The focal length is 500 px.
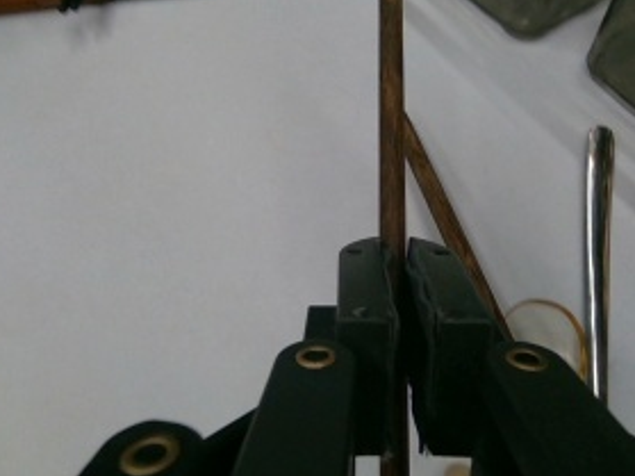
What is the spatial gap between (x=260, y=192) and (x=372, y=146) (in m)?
0.047

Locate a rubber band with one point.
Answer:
(547, 319)

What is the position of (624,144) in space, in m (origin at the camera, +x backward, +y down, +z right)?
(-0.178, -0.035, 0.114)

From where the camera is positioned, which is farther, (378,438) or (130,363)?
(130,363)

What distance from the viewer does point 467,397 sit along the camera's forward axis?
0.237ft

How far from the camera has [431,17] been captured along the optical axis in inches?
8.81

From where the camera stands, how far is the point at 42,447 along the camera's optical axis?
0.158m

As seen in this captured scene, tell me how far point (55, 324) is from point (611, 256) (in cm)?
19.2

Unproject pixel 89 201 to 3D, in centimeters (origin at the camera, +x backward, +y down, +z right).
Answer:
(-20.4, -1.5, -9.1)

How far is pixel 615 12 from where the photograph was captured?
169 millimetres

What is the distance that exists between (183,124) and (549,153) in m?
0.150

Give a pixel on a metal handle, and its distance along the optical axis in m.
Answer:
(599, 251), 0.159 m

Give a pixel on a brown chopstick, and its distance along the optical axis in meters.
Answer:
(390, 105), 0.117 meters

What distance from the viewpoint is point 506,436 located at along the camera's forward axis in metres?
0.060

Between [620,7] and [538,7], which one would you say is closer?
[620,7]

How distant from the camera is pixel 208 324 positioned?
170 millimetres

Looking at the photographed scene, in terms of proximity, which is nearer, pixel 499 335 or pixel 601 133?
pixel 499 335

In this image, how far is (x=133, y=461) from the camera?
0.056m

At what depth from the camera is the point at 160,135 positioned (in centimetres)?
21.6

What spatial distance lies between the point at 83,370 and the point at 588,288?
16.8 centimetres
